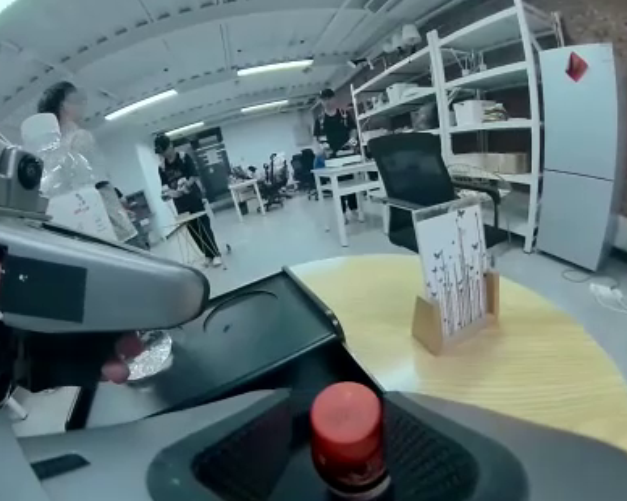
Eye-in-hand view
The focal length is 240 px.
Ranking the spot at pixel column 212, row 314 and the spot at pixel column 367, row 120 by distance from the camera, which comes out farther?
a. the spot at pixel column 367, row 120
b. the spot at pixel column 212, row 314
a
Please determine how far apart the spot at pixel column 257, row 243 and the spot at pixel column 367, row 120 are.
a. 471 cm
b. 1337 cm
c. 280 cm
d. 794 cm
c
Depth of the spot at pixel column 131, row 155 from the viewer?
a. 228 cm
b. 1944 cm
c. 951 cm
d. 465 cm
d
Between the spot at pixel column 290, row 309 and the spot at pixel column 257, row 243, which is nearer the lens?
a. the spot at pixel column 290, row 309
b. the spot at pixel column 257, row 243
a
